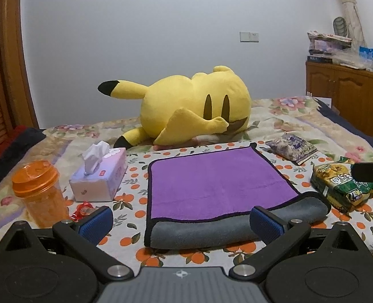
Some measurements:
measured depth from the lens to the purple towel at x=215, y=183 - 436 millimeters
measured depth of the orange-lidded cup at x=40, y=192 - 242 millimeters
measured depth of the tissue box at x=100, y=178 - 390 millimeters
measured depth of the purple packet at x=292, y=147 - 508 millimeters
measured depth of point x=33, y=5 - 1180 millimeters
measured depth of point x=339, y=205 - 312 millimeters
